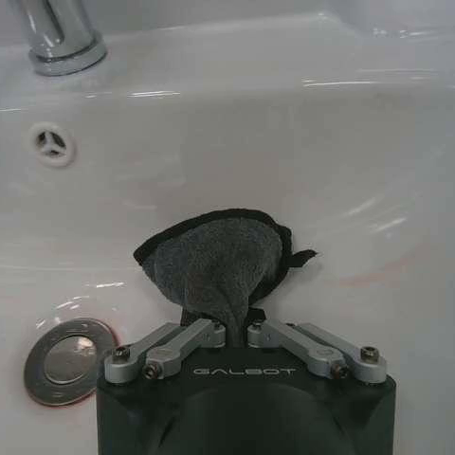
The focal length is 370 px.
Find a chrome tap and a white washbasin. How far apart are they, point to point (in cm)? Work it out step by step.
Chrome tap: at (64, 43), depth ~ 23.0 cm
White washbasin: at (219, 149), depth ~ 22.3 cm
Gap across the image ~ 11.9 cm
Depth gap = 23.0 - 22.3 = 0.7 cm
Total distance = sqrt(gap across the image**2 + depth gap**2) = sqrt(11.9**2 + 0.7**2) = 11.9 cm
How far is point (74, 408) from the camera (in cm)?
20.1
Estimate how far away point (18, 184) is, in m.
0.253
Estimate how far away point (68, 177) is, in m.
0.244
